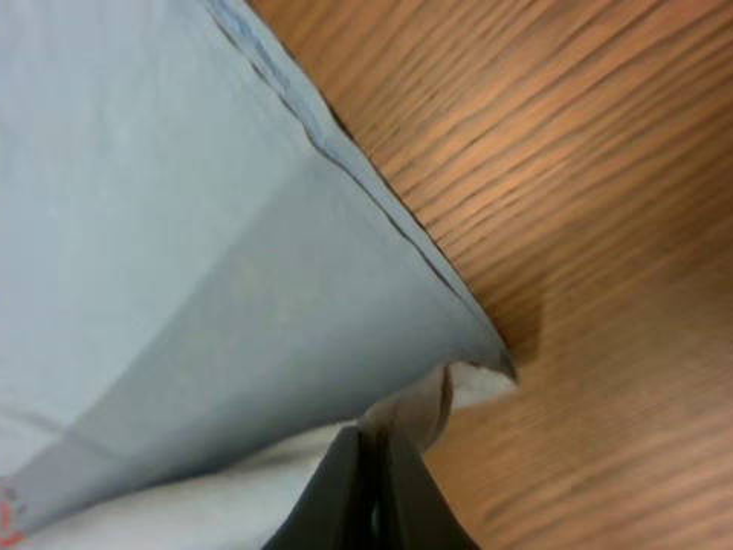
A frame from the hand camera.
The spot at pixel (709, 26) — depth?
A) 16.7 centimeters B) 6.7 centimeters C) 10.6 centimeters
A
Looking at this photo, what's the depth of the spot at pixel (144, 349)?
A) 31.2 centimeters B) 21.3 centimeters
A
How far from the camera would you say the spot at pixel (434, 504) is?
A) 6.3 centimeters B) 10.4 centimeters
A
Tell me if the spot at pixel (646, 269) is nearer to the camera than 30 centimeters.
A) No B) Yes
B
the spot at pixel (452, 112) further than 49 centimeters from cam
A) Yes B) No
B
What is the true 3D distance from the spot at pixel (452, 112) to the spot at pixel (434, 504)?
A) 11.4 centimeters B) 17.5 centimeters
B
